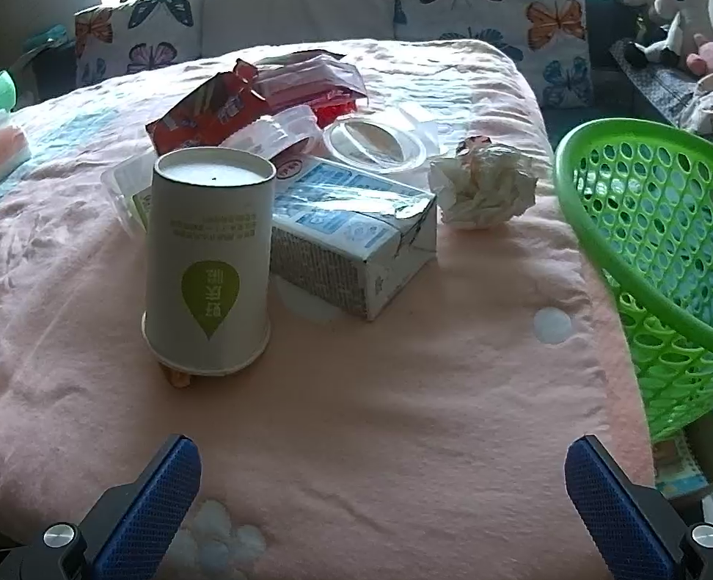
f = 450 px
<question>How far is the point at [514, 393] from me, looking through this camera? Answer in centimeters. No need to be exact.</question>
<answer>19 cm</answer>
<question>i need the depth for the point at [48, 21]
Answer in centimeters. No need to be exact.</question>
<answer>130 cm</answer>
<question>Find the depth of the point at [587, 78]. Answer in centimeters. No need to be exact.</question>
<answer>110 cm</answer>
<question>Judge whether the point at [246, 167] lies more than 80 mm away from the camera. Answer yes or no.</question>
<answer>yes</answer>
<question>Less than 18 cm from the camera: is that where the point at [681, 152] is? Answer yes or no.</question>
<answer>no</answer>
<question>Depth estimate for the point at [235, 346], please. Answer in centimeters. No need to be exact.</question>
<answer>19 cm</answer>
